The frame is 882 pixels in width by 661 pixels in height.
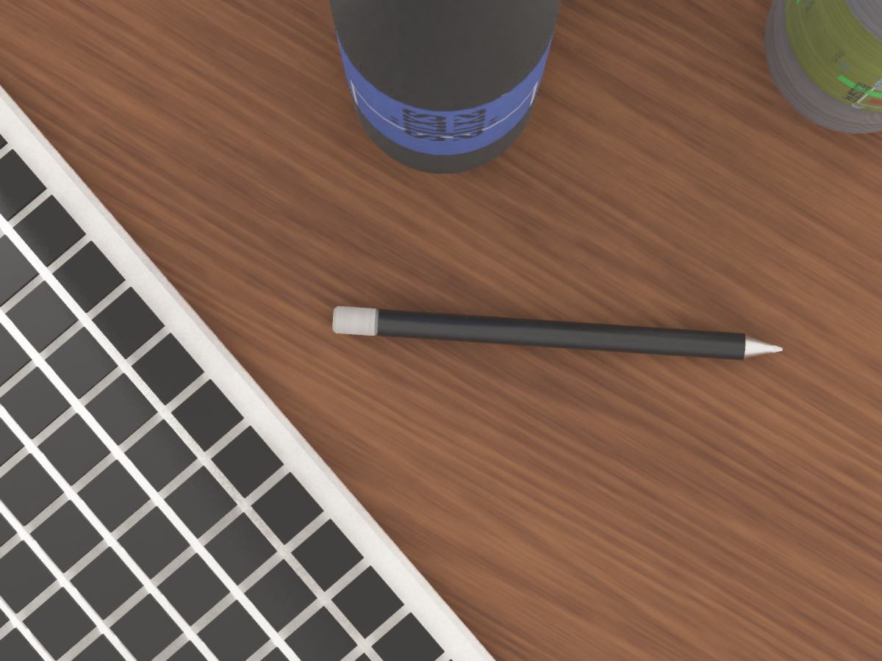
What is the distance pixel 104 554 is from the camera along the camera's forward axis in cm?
62.9

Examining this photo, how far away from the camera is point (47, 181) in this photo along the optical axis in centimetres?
64.0

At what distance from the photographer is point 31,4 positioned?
0.66m

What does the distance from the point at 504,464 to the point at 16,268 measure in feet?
0.54

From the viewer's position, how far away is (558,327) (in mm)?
643

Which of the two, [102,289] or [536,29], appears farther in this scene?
[102,289]

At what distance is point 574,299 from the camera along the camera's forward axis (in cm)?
65.2

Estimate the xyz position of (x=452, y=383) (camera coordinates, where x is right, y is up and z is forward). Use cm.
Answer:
(0.4, -1.7, 65.0)

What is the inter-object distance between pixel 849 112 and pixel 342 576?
0.21 m

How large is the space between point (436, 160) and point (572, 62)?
0.06 m

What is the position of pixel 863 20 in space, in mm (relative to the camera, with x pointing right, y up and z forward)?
(111, 82, 538)

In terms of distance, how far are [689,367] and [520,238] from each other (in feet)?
0.22

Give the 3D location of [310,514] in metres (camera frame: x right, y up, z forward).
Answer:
(-0.040, -0.057, 0.630)

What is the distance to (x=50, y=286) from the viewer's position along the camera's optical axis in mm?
637

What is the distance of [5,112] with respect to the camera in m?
0.64

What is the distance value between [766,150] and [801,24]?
0.07m

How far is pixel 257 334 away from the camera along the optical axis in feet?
2.13

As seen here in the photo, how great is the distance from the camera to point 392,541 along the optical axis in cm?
63.7

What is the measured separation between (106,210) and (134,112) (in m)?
0.04

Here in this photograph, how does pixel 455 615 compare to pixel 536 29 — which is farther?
pixel 455 615
